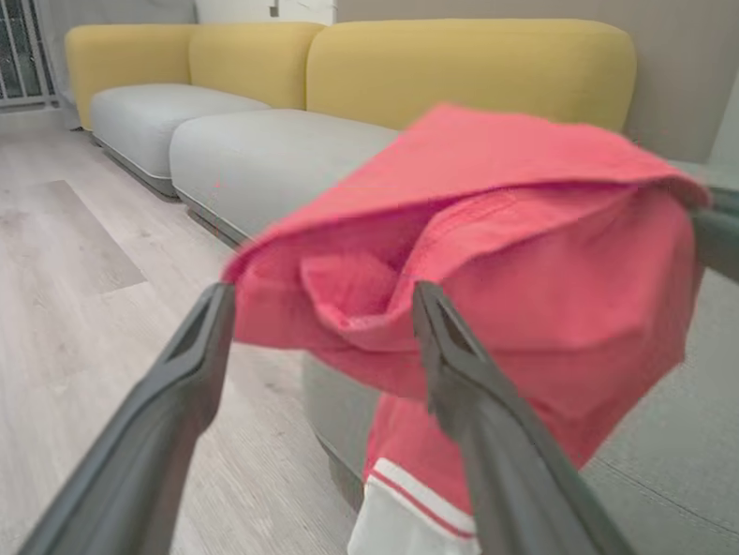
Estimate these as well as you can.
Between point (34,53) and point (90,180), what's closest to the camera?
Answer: point (90,180)
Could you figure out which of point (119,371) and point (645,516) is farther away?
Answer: point (119,371)
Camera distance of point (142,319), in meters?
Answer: 1.11
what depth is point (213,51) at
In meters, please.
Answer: 2.40
